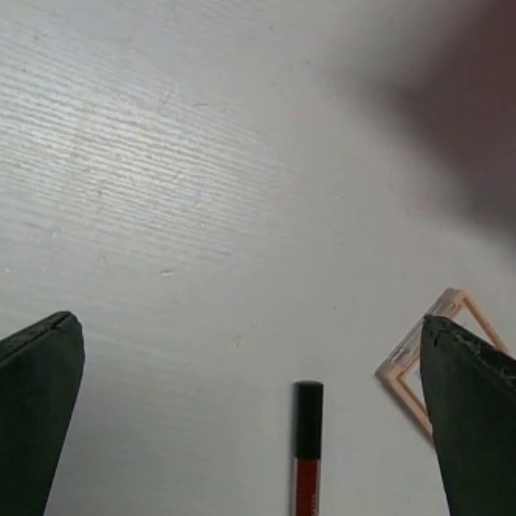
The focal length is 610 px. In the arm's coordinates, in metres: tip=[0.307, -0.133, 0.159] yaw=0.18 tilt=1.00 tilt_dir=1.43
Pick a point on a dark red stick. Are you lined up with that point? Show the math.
Dark red stick: at (306, 479)
Going straight down, the gripper lands at: (120, 307)
Gap right in the image ≈ 0.094 m
Gap up in the image ≈ -0.089 m
Image right, in the arm's axes = (cos(yaw), sin(yaw)) = (cos(0.18), sin(0.18)) = (0.984, 0.179)
Image up, in the arm's axes = (-sin(yaw), cos(yaw)) = (-0.179, 0.984)
Move = gap right × image right + gap up × image up = 0.094 × (0.984, 0.179) + (-0.089) × (-0.179, 0.984) = (0.108, -0.071) m
Target = tip + move = (0.307, -0.133) + (0.108, -0.071) = (0.415, -0.204) m
Distance to move = √(0.108² + (-0.071)²) = 0.129 m
Lined up (within 0.02 m)? 0.129 ≥ 0.02, so no
